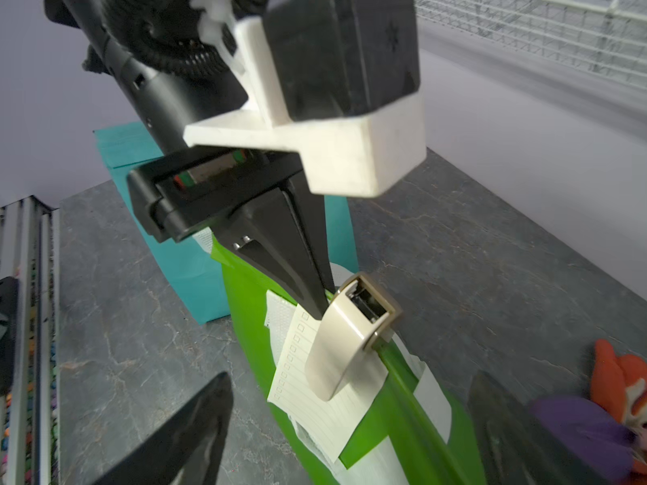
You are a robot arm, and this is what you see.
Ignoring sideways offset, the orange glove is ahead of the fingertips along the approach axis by 0.139 m.
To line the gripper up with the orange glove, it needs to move 0.309 m to the right.
